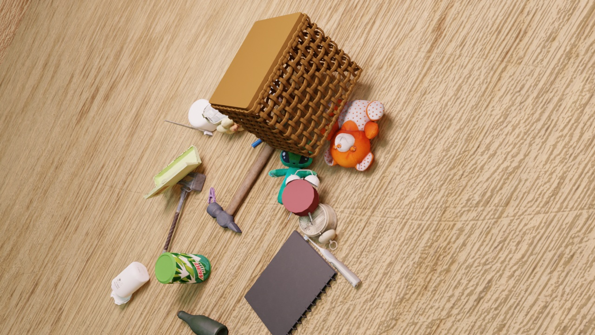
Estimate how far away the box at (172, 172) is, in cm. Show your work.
Opposite edges: (143, 197), (198, 153)
Real size ≈ 21.5 cm
Size in pixels = √((198 − 143)² + (197 − 153)²) = 70 px
Focal length ≈ 430 px
Distance = focal length × real size / size in pixels = 430 × 21.5 / 70 = 132.1 cm
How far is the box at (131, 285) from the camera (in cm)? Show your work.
Opposite edges: (112, 297), (144, 265)
Real size ≈ 14.5 cm
Size in pixels = √((144 − 112)² + (297 − 265)²) = 45 px
Distance = focal length × real size / size in pixels = 430 × 14.5 / 45 = 138.6 cm
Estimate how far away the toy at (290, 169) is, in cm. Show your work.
Opposite edges: (277, 201), (314, 171)
Real size ≈ 12.6 cm
Size in pixels = √((314 − 277)² + (201 − 171)²) = 48 px
Distance = focal length × real size / size in pixels = 430 × 12.6 / 48 = 112.9 cm
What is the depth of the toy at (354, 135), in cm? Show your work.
Opposite edges: (361, 99), (346, 167)
Real size ≈ 16.9 cm
Size in pixels = √((361 − 346)² + (167 − 99)²) = 70 px
Distance = focal length × real size / size in pixels = 430 × 16.9 / 70 = 103.8 cm
